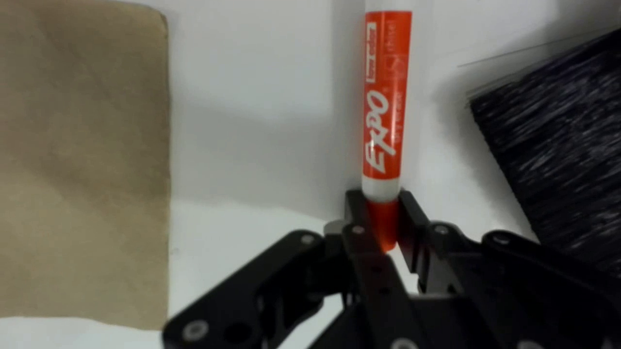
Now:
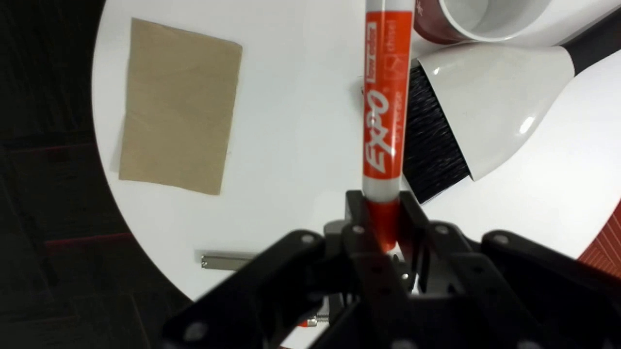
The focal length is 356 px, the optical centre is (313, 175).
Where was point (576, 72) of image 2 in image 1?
out of view
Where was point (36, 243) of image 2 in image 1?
hidden
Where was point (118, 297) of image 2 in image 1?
hidden
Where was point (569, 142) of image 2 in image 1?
out of view
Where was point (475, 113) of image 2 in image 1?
out of view
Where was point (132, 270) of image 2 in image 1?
hidden
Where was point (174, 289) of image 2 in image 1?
hidden
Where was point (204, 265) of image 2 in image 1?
out of view
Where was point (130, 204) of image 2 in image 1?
out of view
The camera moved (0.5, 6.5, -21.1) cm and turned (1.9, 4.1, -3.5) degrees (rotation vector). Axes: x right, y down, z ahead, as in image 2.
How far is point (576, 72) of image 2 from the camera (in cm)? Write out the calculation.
Match in image 1: out of view, so can't triangulate
Depth ≈ 34.9 cm
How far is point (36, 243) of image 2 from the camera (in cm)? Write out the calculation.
Match in image 1: hidden, so can't triangulate
Depth ≈ 119.5 cm
